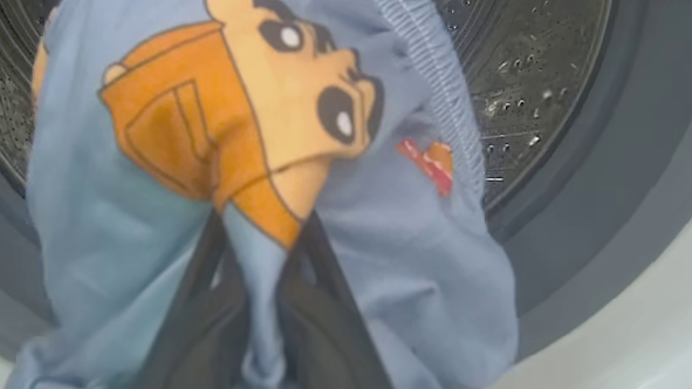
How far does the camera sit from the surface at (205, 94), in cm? Around 8.2 cm.
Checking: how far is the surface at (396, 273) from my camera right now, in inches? About 4.3 in.
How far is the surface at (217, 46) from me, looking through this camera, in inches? Estimated at 3.3 in.
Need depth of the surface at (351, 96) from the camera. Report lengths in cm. The camera is 8.7 cm from the surface at (351, 96).
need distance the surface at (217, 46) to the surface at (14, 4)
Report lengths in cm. About 47.3 cm.
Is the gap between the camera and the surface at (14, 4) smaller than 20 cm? No
